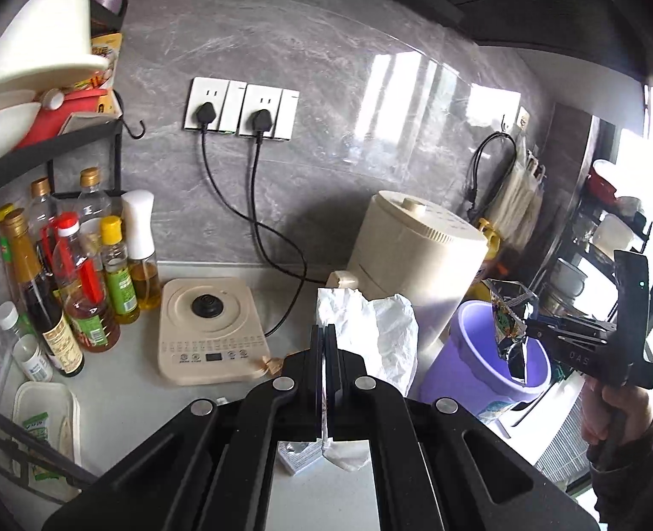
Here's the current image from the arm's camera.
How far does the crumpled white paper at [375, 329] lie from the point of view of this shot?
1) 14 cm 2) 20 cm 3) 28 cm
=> 1
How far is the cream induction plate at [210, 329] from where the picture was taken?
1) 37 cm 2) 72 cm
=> 1
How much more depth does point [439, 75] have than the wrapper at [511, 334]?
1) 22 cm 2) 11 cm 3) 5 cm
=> 1
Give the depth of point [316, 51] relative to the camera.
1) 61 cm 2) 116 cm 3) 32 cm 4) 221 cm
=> 3
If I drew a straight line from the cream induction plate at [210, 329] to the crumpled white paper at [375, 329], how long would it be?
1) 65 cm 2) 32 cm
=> 2
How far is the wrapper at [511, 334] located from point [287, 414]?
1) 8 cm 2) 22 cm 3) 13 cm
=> 2
